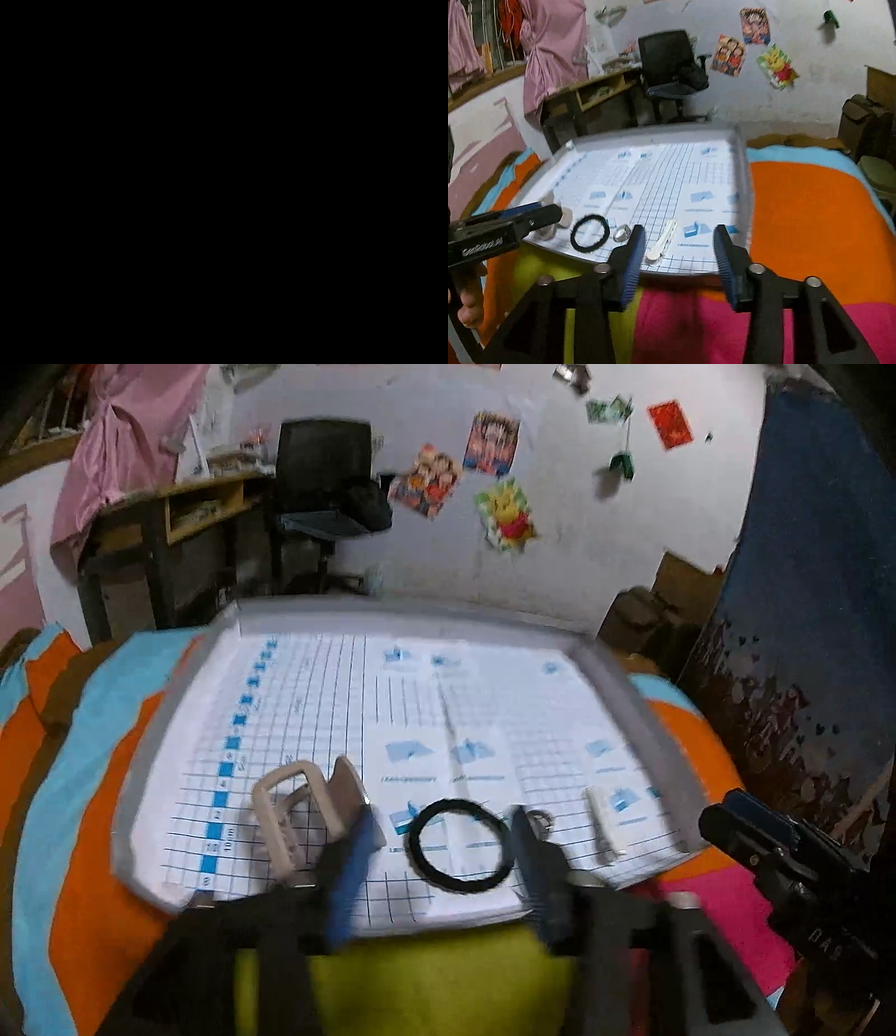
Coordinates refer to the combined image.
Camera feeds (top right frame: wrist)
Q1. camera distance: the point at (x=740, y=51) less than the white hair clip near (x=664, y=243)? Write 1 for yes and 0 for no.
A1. 0

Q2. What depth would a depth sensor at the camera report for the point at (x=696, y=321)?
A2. 135 mm

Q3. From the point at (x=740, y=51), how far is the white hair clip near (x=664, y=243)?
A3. 1877 mm

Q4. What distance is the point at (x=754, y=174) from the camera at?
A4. 247 mm

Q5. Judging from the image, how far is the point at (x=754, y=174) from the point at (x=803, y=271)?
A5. 141 mm

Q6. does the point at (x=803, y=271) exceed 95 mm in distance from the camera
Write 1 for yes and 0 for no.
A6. 1

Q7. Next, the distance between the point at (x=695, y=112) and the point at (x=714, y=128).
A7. 1761 mm

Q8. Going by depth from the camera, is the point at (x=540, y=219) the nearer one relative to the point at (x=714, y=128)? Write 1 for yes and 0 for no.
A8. 1

